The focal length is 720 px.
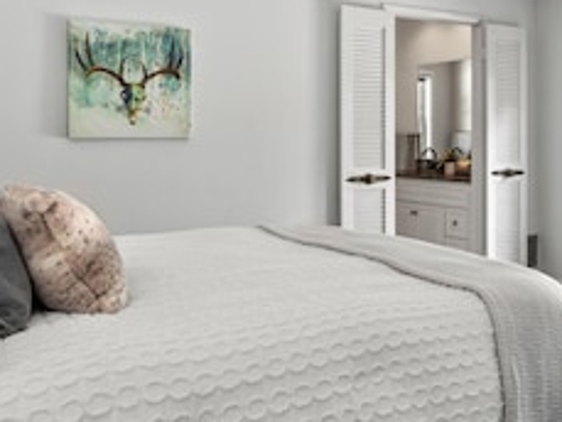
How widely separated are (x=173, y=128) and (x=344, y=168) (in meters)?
1.14

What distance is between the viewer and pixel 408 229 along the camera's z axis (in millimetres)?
6498

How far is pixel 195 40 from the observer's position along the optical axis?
4505 millimetres

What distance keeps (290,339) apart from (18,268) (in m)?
0.69

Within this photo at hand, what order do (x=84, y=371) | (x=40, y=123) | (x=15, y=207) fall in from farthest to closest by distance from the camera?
(x=40, y=123) → (x=15, y=207) → (x=84, y=371)

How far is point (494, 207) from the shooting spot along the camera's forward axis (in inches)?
212

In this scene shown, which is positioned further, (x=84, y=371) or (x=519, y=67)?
(x=519, y=67)

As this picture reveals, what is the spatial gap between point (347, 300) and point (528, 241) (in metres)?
4.24

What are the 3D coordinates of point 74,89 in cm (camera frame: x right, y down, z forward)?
(-108, -68, 424)

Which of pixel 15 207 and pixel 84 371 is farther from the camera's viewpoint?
pixel 15 207

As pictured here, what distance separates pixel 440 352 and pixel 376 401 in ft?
0.65

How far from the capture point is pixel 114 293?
1.93m

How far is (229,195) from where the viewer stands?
15.4 ft

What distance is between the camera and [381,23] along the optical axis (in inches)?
192

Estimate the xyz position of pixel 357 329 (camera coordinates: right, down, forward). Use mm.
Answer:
(185, 268, 1674)

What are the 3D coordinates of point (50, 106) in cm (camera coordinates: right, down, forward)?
(-120, -59, 425)

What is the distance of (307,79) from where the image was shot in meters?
4.84

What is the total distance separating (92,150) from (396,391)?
306 centimetres

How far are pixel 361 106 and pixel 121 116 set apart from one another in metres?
1.54

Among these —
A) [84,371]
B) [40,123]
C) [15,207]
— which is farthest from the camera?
[40,123]

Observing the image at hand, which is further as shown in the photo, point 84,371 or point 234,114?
point 234,114

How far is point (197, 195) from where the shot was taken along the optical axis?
4.61 metres

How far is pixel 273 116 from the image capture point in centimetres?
477
